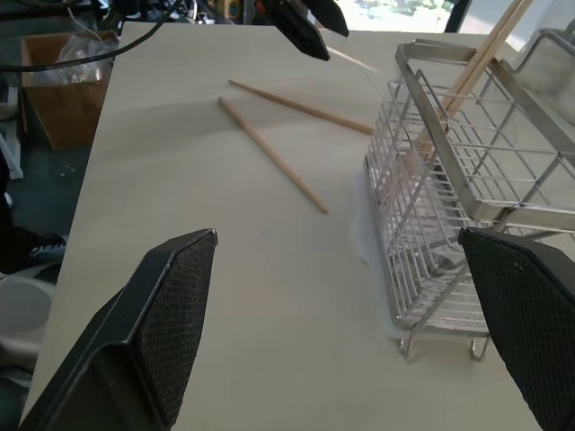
In the real scene, point (497, 322) and point (194, 117) are separated by 42.5 cm, point to point.
The depth of point (290, 222) is 33.9 cm.
In this image, the depth of point (194, 117) is roughly 44.6 cm.
